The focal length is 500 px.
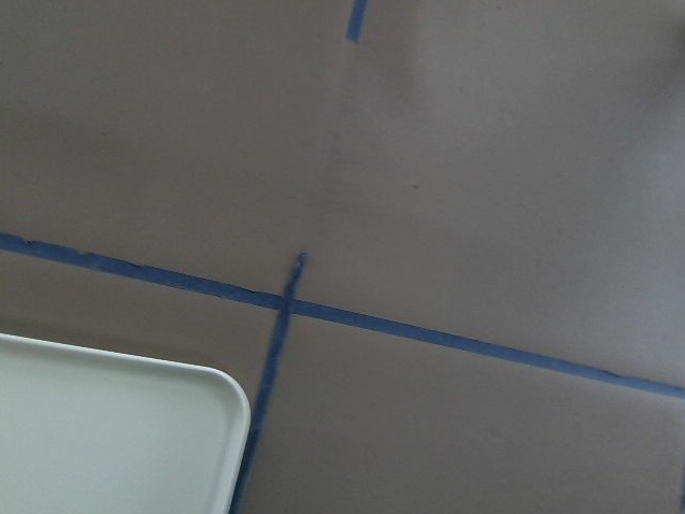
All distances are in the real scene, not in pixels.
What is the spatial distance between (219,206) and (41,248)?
0.364 feet

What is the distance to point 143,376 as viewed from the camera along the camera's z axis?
31.5cm

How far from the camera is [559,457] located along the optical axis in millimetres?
411

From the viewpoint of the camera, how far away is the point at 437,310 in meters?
0.387

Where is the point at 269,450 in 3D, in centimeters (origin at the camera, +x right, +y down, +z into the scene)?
(-4.9, 13.0, 33.7)

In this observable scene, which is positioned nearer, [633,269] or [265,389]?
[265,389]

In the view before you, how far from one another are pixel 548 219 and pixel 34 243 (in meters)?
0.386

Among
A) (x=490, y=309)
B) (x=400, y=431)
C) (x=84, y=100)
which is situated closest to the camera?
(x=84, y=100)

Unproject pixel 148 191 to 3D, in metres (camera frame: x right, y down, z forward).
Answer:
(-0.127, -0.043, 0.329)

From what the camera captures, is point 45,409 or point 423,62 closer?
point 45,409

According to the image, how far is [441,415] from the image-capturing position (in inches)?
14.98

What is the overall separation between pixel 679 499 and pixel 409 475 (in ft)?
0.899

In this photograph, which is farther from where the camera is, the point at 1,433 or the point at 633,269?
the point at 633,269

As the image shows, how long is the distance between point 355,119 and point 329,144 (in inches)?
1.16

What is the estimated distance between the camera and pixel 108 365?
30.8 centimetres

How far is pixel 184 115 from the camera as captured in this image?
34.0cm

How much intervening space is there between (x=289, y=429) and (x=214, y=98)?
0.235 metres

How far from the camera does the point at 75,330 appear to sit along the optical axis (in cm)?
30.7

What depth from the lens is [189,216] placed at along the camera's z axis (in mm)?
335

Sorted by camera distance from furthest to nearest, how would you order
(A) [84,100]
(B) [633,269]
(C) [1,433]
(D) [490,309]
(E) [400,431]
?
(B) [633,269] > (D) [490,309] > (E) [400,431] > (A) [84,100] > (C) [1,433]

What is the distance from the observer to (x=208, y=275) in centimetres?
33.5

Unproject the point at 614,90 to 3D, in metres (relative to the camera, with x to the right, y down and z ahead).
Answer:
(0.253, -0.155, 0.466)

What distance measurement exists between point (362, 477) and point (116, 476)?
163mm
